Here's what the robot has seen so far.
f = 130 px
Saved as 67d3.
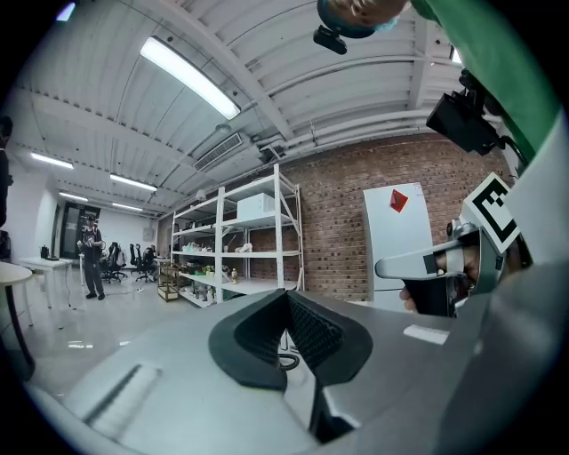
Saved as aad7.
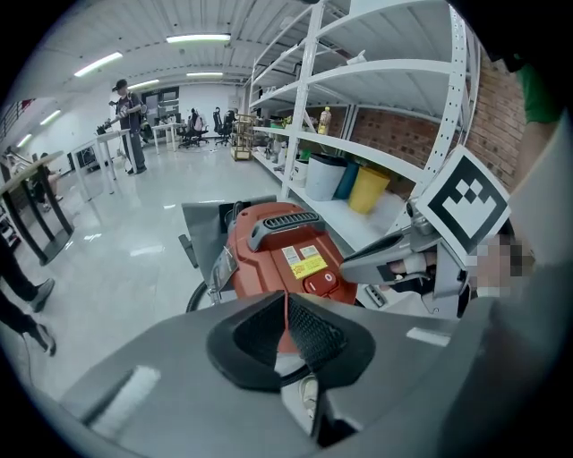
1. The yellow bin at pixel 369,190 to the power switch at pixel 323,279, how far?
2.6 ft
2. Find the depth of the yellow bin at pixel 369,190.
2.4 ft
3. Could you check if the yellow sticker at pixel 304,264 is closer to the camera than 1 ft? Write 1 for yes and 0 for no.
1
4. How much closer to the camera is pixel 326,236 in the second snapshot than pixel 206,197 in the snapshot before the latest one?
10.0 ft
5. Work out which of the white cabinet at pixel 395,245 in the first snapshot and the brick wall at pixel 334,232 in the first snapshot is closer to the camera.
The white cabinet
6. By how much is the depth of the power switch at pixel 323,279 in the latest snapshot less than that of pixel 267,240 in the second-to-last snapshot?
6.4 ft
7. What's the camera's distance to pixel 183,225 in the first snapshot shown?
10.2 ft
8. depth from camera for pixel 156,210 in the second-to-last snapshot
14.2 ft
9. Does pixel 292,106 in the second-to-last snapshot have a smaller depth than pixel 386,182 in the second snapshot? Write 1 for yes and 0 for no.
0
